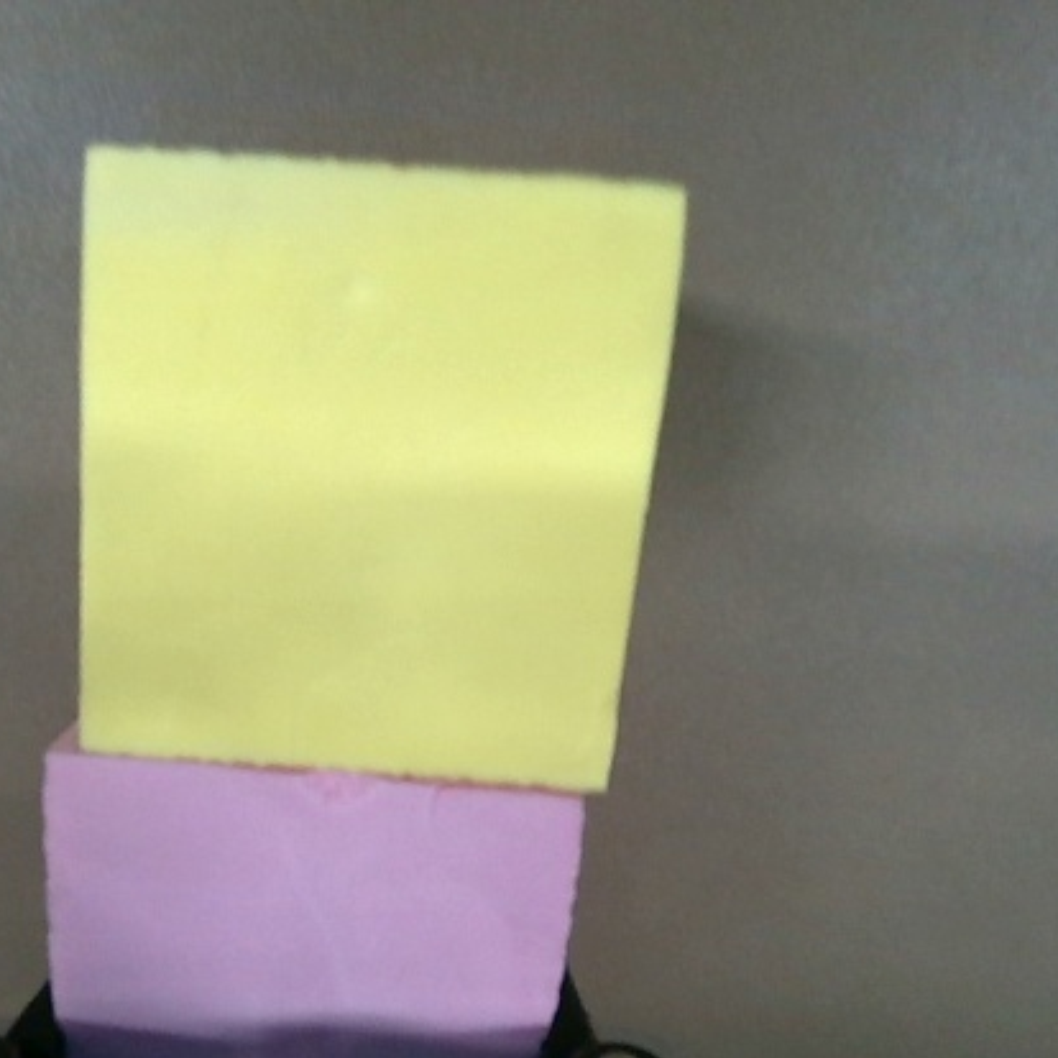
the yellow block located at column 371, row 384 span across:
2in.
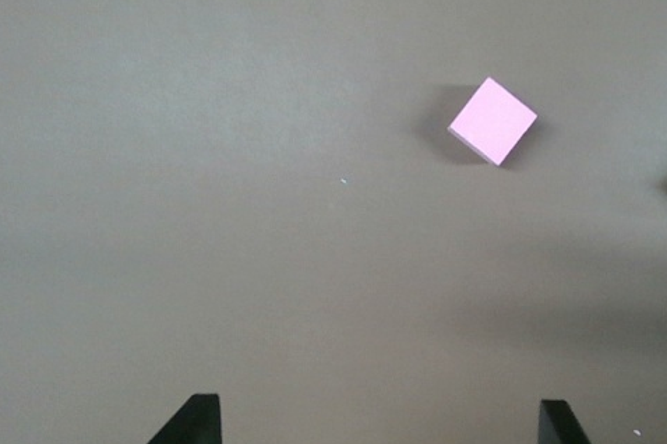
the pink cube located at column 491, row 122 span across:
2in.
